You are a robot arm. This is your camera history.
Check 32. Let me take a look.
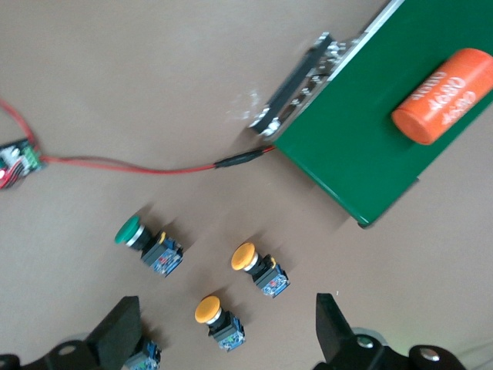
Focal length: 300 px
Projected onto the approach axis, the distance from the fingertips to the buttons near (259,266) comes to 21 centimetres.
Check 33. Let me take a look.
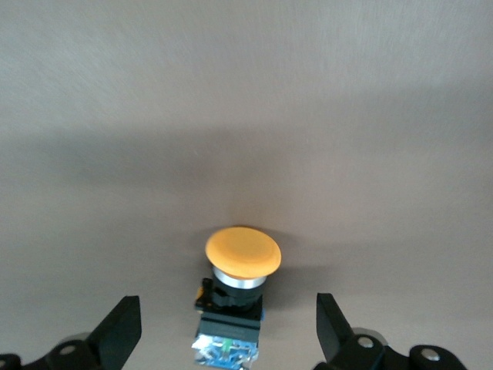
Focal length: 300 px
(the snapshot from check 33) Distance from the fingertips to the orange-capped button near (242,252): 3 centimetres.
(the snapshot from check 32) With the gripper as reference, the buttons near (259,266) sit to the right.
